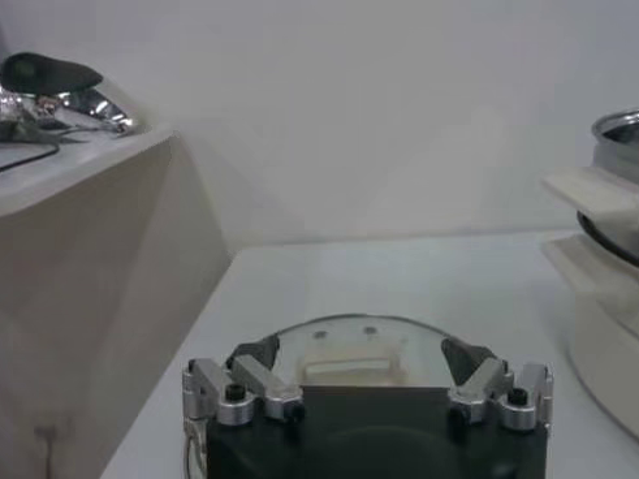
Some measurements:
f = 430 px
[request] What's the depth to the surface at (198, 223)? A rough figure will do. Write numbers in words.
[reply] seventy-two centimetres
[request] If I drew a straight line from the surface at (279, 424) to the surface at (115, 379), how long would it be? A rough figure will do. Write numbers in words.
[reply] eighty-seven centimetres
[request] Which of the surface at (115, 379) and the surface at (354, 190) is at the greater distance from the camera?
[reply] the surface at (115, 379)
[request] What's the range from the camera to the surface at (607, 99)? A rough figure will do. Write numbers in words.
[reply] fifty-seven centimetres
[request] If I'm looking through this camera, how far away is the surface at (279, 424)? A rough figure will do. Write numbers in words.
[reply] fourteen centimetres
[request] Under 20 centimetres from the camera, the surface at (543, 264)? Answer yes or no.
[reply] no
[request] What's the distance from my viewpoint to the surface at (363, 33)? A rough figure will do. Write numbers in words.
[reply] fifty-eight centimetres
